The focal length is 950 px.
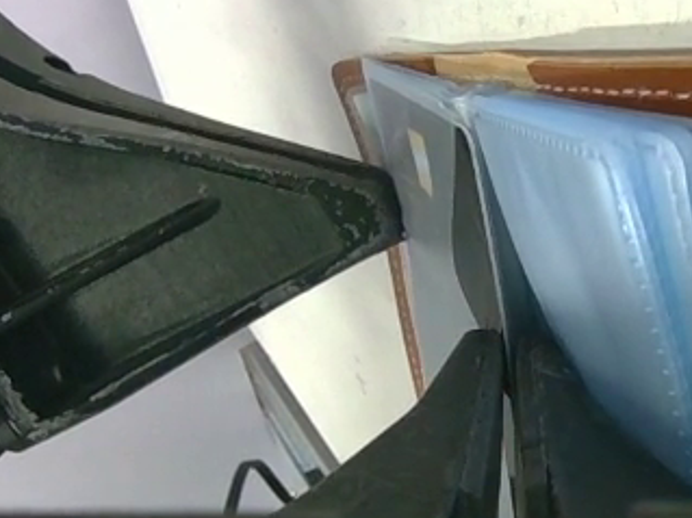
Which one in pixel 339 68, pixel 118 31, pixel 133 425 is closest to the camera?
pixel 339 68

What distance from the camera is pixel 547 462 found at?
0.296 ft

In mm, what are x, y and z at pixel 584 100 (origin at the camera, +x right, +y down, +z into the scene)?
(28, -19, 109)

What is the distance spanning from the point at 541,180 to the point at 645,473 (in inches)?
1.47

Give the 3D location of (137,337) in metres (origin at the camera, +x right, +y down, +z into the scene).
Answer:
(-0.040, 0.016, 0.200)

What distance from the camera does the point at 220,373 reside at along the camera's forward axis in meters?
0.788

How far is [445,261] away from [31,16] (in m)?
0.578

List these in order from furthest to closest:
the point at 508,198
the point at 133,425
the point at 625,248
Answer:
1. the point at 133,425
2. the point at 508,198
3. the point at 625,248

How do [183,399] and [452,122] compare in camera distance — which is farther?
[183,399]

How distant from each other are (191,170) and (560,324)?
0.314 feet

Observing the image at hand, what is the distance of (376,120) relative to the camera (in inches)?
7.67

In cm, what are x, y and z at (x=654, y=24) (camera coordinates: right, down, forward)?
(3.3, -2.5, 9.6)

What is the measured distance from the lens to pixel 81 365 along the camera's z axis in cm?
20.2

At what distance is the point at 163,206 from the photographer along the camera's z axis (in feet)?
0.630

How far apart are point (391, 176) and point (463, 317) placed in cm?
3.8

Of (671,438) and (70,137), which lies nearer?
(671,438)

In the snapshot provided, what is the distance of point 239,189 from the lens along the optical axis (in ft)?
0.621

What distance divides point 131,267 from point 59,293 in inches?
0.56

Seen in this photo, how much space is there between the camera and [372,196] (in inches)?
7.34

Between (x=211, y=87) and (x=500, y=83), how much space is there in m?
0.318

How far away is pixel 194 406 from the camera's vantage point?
78.7cm

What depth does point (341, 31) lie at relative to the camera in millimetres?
209

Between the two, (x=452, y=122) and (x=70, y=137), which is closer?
(x=452, y=122)
